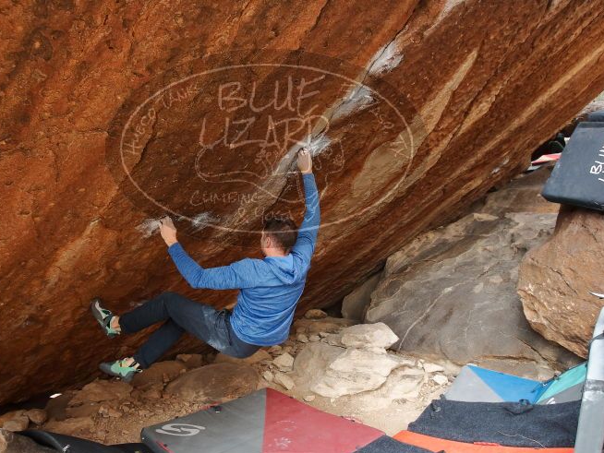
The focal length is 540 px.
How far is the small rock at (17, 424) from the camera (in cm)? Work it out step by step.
Opposite edges: (1, 425), (29, 423)
True size: about 17.1 cm
Apparent size = sqrt((29 - 1)^2 + (425 - 423)^2) = 28 px
Depth = focal length * true size / apparent size = 540 * 17.1 / 28 = 329.8 cm
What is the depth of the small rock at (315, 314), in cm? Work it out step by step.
Opposite edges: (303, 314), (327, 314)
True size: about 23.4 cm
Apparent size = 327 - 303 = 24 px
Depth = focal length * true size / apparent size = 540 * 23.4 / 24 = 526.5 cm
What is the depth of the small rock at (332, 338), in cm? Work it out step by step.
Opposite edges: (321, 340), (344, 337)
True size: about 18.8 cm
Apparent size = sqrt((344 - 321)^2 + (340 - 337)^2) = 23 px
Depth = focal length * true size / apparent size = 540 * 18.8 / 23 = 441.4 cm
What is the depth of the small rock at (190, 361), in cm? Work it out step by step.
Opposite edges: (176, 360), (204, 359)
True size: about 22.9 cm
Apparent size = sqrt((204 - 176)^2 + (360 - 359)^2) = 28 px
Depth = focal length * true size / apparent size = 540 * 22.9 / 28 = 441.6 cm
